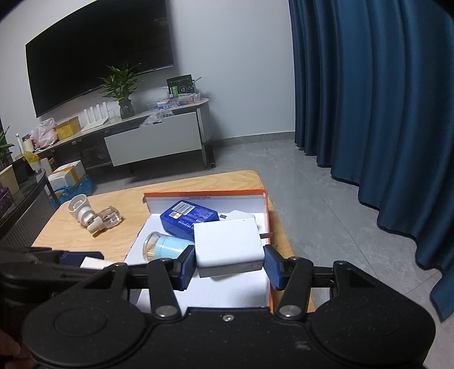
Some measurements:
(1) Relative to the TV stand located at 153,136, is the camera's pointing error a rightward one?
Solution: yes
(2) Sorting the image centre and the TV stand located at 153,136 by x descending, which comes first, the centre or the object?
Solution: the centre
